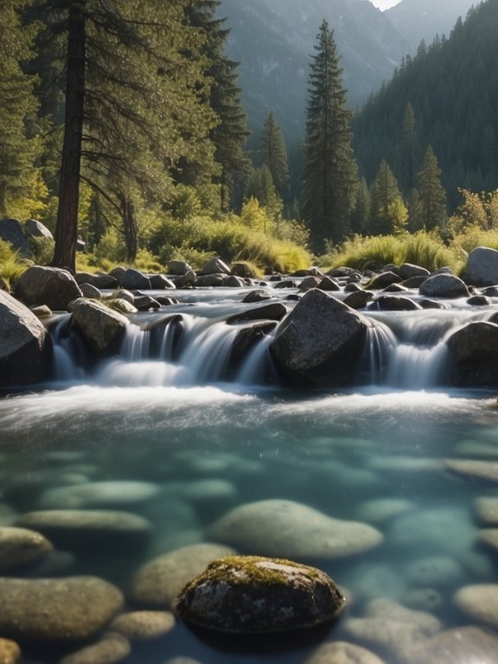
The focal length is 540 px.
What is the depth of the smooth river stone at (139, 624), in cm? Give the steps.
Endpoints: (109, 626), (174, 626)
Physical size ≈ 24.9 cm
Size in the image = 174 - 109 = 65 px
Distance from the camera = focal length × physical size / size in the image = 540 × 24.9 / 65 = 206.9 cm
